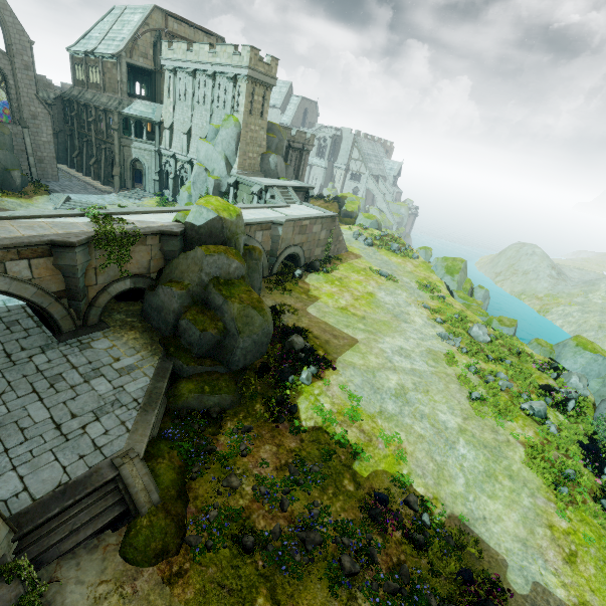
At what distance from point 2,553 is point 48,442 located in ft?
11.2

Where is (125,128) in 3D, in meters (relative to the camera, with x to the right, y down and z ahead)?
(-24.18, -23.78, 43.19)

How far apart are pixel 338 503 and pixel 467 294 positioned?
3123 cm

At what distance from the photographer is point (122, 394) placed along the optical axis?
43.8ft

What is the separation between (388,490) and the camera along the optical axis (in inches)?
521

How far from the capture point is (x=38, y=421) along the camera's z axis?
11.5 metres

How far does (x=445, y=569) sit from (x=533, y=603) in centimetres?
294

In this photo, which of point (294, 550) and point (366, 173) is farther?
point (366, 173)

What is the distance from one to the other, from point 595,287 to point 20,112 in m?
85.3

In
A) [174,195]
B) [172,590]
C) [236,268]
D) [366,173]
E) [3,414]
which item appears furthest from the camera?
[366,173]

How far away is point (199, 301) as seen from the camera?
54.9 ft

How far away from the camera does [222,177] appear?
33.0 metres

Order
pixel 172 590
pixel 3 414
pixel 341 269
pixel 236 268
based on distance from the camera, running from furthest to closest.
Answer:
pixel 341 269 → pixel 236 268 → pixel 3 414 → pixel 172 590

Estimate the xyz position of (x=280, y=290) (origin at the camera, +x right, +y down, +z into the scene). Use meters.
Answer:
(-1.73, -0.95, 25.09)

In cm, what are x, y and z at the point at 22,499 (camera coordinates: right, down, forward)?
(-823, 578, 924)

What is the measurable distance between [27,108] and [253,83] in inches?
1030

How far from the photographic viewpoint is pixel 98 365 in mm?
14476

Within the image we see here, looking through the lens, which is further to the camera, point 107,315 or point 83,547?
point 107,315

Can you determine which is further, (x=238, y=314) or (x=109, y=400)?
(x=238, y=314)

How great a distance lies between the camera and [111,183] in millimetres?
41656

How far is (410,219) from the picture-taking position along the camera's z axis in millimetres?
79609

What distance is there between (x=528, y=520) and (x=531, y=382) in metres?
9.75

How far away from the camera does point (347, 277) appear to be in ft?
101
